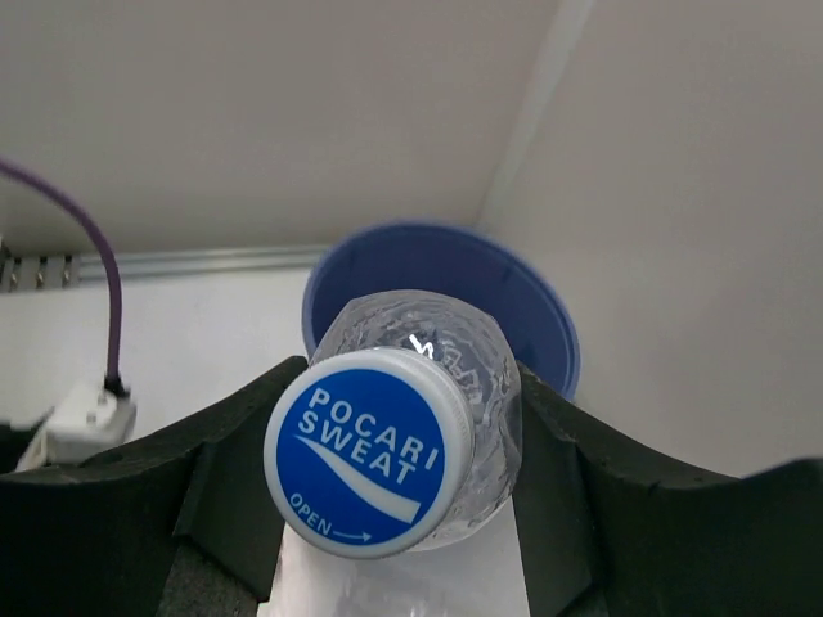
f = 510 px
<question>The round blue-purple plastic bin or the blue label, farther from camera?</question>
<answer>round blue-purple plastic bin</answer>
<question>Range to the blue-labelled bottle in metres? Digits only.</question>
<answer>0.079</answer>
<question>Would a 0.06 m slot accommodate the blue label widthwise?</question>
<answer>Yes</answer>
